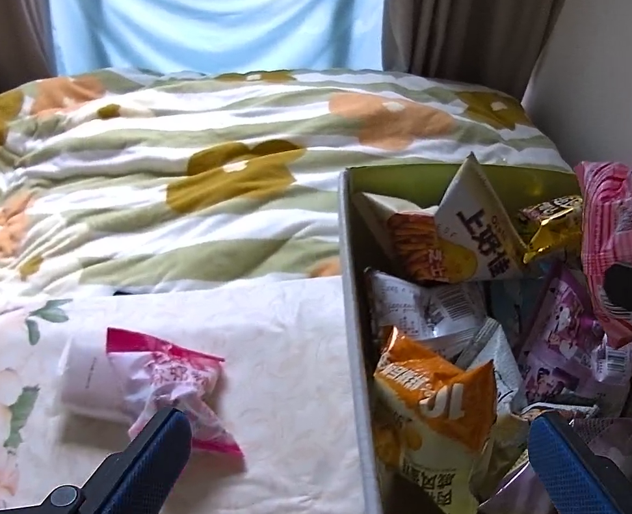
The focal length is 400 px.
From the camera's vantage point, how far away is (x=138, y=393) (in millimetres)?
254

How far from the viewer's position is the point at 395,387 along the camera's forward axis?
0.202 meters

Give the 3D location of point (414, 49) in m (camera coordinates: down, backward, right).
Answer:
(-0.685, -1.154, 0.299)

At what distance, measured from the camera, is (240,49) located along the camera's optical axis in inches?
50.64

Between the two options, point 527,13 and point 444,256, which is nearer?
point 444,256

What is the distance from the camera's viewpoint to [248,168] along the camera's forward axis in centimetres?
77.5

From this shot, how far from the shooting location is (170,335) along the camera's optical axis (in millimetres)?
349

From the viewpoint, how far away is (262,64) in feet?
4.370

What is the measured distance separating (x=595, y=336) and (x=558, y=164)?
0.784 metres

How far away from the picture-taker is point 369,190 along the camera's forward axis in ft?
1.038

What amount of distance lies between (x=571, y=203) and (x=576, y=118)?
93.2 centimetres

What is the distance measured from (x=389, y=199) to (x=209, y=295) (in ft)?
0.667

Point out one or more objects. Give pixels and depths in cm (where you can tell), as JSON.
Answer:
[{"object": "small pink-and-white snack bag", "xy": [160, 386], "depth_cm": 25.4}, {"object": "green cardboard box", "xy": [359, 317]}, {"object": "flowered quilt", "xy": [154, 181], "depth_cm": 78.2}, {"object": "orange pork floss cake bag", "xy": [430, 415], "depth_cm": 17.5}]

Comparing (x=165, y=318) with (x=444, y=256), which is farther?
(x=165, y=318)

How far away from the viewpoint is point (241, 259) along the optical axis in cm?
63.8

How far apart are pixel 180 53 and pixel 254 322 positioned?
1.286 meters

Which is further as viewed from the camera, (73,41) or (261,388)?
(73,41)

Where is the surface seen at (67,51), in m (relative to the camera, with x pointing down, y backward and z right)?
(-0.803, -1.158, -0.963)
